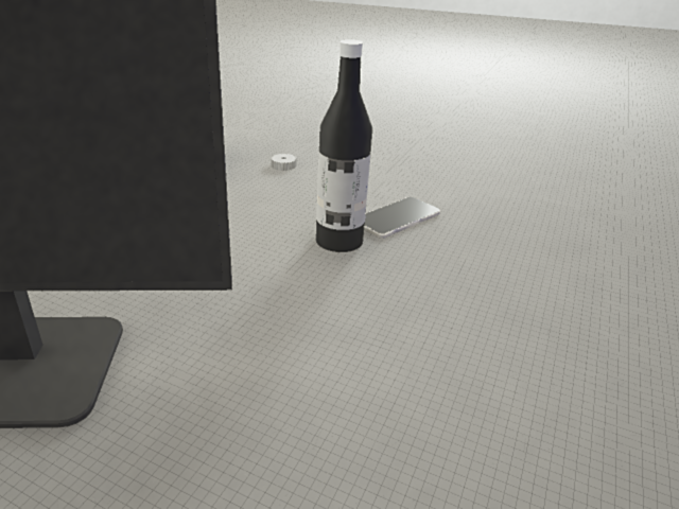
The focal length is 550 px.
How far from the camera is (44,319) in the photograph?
647 millimetres

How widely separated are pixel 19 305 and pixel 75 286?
77 millimetres

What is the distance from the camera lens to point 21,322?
560 millimetres

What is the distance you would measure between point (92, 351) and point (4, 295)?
0.11 m

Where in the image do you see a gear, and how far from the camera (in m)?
(283, 161), 1.109 m

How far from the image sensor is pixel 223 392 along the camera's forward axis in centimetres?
57.8

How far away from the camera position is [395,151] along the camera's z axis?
48.81 inches

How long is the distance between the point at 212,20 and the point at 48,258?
278mm

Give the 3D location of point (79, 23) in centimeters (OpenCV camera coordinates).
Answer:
(-20.2, -17.9, 41.1)

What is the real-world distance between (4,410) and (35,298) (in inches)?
8.36

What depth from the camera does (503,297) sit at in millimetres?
764

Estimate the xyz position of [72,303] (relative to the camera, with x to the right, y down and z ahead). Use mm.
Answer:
(-350, 65, 693)

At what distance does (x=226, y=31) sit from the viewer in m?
2.53

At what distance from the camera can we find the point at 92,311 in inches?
26.88

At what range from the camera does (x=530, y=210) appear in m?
1.01

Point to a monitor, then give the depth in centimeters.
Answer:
(31,188), 47.5 centimeters

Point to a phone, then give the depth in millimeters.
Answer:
[398, 216], 940 millimeters

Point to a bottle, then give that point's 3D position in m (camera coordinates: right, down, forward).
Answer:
(344,159), at (0.006, -0.133, 0.765)
